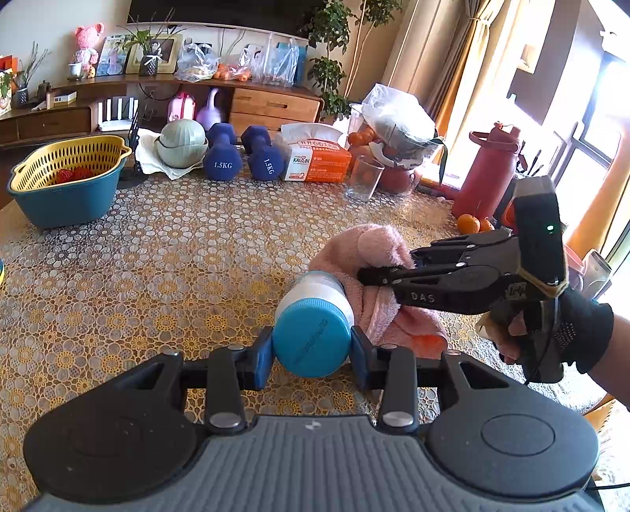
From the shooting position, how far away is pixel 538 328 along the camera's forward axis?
7.18 inches

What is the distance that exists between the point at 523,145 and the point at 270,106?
1.382 m

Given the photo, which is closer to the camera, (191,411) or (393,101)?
(191,411)

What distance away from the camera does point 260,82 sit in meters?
1.517

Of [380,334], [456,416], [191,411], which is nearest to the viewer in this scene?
[456,416]

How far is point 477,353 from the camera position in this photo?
324 mm

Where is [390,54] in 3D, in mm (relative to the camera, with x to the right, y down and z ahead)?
(521, -1378, 1552)

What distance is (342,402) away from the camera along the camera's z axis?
0.240m

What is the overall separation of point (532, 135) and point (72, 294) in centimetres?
273.6

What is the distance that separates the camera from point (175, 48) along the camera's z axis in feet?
4.341

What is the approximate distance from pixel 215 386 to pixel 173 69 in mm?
1953

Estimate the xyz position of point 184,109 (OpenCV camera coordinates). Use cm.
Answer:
(-71.6, -86.3, 139.7)

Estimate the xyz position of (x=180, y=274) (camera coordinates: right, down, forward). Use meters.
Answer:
(-0.144, 0.014, 0.301)

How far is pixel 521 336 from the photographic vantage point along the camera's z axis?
0.658ft

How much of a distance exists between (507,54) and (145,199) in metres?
2.056

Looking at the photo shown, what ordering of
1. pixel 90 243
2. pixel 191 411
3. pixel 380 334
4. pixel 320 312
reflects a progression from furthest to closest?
pixel 90 243, pixel 380 334, pixel 191 411, pixel 320 312

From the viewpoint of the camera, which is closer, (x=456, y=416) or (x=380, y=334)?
(x=456, y=416)

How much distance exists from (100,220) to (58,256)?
85mm

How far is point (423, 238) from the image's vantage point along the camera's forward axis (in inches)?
20.16

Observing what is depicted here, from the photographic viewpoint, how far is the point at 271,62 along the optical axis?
1.468 metres

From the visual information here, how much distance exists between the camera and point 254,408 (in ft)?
0.708

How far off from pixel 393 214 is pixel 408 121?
192 mm

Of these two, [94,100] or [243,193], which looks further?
[94,100]
